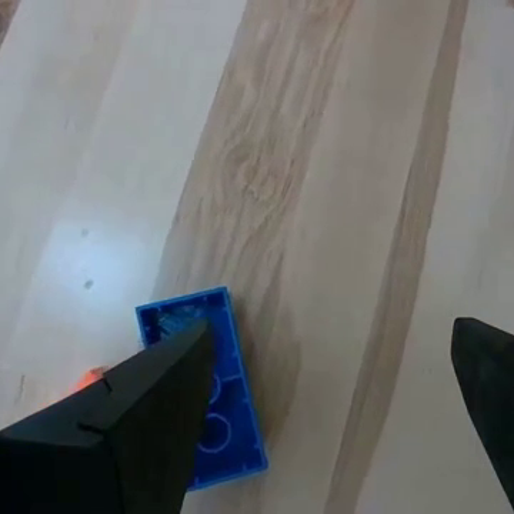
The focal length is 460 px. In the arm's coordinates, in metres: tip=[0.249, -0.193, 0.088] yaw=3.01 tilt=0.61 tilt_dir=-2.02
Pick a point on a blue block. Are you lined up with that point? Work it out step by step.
Blue block: at (230, 449)
Going straight down, the gripper lands at: (272, 351)
Error right in the image ~ -0.018 m
Error up in the image ~ -0.034 m
Image right, in the arm's axes = (cos(yaw), sin(yaw)) = (cos(3.01), sin(3.01)) = (-0.991, 0.131)
Image up, in the arm's axes = (-sin(yaw), cos(yaw)) = (-0.131, -0.991)
Move = error right * image right + error up * image up = -0.018 * (-0.991, 0.131) + (-0.034) * (-0.131, -0.991) = (0.022, 0.031) m
Goal = tip + move = (0.249, -0.193) + (0.022, 0.031) = (0.271, -0.162) m
Distance to move = sqrt(0.022**2 + 0.031**2) = 0.038 m
Lined up (within 0.02 m)? 0.038 >= 0.02, so no
